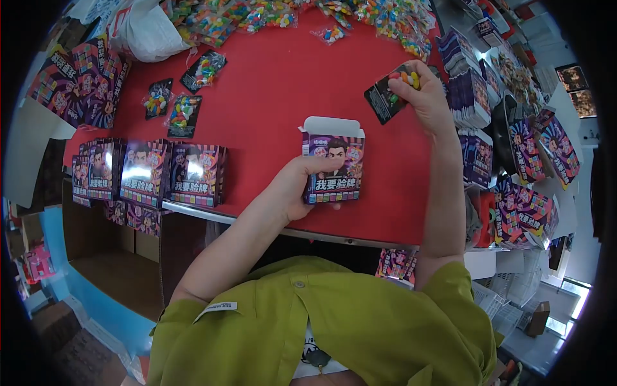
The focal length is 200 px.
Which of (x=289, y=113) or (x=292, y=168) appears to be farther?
(x=289, y=113)

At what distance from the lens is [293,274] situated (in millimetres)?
255

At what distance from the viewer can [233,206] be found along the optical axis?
0.325 metres

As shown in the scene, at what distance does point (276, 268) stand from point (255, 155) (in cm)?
19.9

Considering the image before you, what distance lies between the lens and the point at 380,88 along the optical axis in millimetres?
226

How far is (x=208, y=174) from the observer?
0.277 metres

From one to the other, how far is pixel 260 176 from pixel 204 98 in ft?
0.612

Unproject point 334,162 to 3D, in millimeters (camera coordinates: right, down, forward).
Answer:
(39, -39, 254)

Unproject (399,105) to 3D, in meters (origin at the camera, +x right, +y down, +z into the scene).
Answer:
(0.138, -0.128, 0.245)

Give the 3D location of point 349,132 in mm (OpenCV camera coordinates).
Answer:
(63, -85, 264)

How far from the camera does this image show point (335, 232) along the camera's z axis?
1.139 ft

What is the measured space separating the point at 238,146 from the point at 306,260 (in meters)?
0.237

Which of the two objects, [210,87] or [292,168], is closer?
[292,168]

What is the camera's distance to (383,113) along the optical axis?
24.7 centimetres

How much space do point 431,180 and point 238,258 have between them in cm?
30.9

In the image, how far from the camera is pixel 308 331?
0.176 metres

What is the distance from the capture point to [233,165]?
12.49 inches

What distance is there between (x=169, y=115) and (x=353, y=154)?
336mm

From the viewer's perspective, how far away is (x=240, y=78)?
31.0cm

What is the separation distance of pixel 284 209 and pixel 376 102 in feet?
0.631
